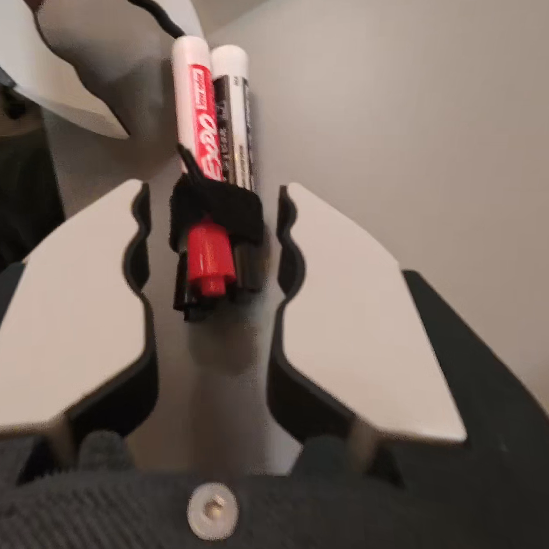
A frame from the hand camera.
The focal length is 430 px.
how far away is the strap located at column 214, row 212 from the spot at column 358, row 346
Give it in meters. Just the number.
0.09
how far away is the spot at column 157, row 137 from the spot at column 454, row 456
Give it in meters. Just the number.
0.20
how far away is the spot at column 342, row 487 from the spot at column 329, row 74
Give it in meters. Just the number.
0.20
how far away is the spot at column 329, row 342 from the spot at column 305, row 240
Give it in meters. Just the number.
0.03
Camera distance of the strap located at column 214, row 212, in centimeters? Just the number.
16
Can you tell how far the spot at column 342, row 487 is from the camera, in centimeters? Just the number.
6
